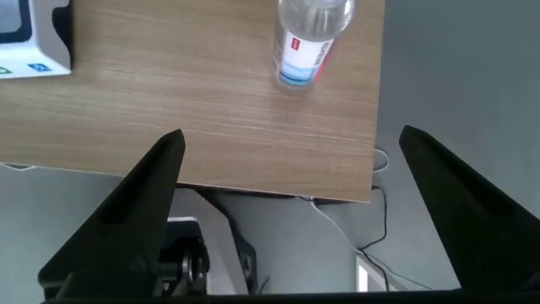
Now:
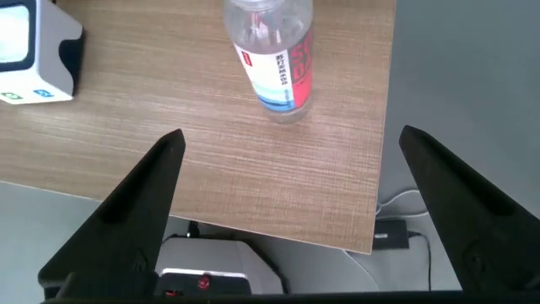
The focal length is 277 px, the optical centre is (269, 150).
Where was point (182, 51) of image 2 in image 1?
[186, 23]
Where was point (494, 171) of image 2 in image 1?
[438, 130]
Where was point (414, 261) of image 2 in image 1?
[373, 210]
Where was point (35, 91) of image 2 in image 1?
[29, 65]
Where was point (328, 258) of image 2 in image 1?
[300, 214]
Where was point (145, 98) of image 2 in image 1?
[152, 71]
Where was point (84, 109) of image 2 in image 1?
[84, 83]
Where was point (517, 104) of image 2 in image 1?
[457, 70]
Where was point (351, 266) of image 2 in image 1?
[320, 219]
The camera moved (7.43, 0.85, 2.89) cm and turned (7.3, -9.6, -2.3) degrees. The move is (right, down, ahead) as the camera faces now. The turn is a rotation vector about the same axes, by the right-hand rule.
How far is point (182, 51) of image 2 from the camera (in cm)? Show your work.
Same point in image 1: (186, 23)
Lens distortion: small
With the camera's turn undone = (186, 23) rotated by (-7.3, 9.6, 2.3) degrees = (241, 65)
Disparity in x = 241 − 182 = 59 px
Pixels from centre = 241 − 269 = -28 px
Depth = (focal length × move right − pixels from centre × move ahead) / disparity = (277 × 7.43 − (-28) × 2.89) / 59 = (2058.11 − (-80.92)) / 59 = 2139.03 / 59 = 36.3 cm
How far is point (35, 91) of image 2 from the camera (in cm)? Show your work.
Same point in image 1: (29, 65)
Lens distortion: small
With the camera's turn undone = (29, 65) rotated by (-7.3, 9.6, 2.3) degrees = (108, 102)
Disparity in x = 108 − 35 = 73 px
Pixels from centre = 108 − 269 = -161 px
Depth = (focal length × move right − pixels from centre × move ahead) / disparity = (277 × 7.43 − (-161) × 2.89) / 73 = (2058.11 − (-465.29)) / 73 = 2523.4 / 73 = 34.6 cm
